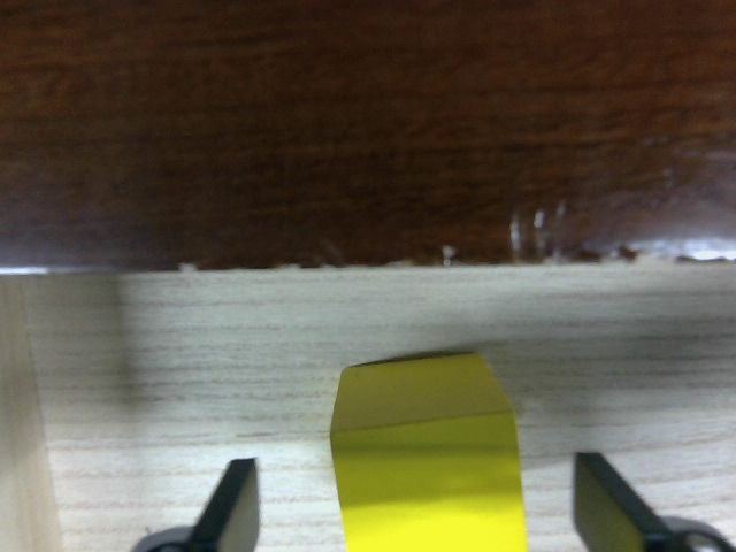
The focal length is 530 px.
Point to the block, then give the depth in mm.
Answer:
(426,461), 131 mm

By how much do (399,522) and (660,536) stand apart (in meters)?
0.06

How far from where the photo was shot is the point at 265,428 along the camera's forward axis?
0.585 feet

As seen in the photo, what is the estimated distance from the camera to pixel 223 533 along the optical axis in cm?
11.4

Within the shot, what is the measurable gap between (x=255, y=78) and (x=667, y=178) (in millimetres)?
59

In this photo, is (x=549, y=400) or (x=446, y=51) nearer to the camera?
(x=446, y=51)

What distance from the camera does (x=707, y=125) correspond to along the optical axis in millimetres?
74

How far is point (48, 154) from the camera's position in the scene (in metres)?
0.08

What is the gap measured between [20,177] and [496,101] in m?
0.07

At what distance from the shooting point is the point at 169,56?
7.4 centimetres

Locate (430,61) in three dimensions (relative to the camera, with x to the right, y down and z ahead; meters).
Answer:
(0.008, -0.029, 0.073)

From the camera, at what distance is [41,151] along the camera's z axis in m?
0.08

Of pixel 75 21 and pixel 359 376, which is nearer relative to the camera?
pixel 75 21

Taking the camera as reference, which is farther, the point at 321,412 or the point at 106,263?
the point at 321,412

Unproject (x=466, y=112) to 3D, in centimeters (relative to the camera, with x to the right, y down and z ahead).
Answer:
(1.3, -2.3, 7.4)

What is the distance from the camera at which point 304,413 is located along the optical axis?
178 millimetres

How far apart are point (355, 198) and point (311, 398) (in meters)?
0.11

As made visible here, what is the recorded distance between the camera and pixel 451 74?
0.241 feet
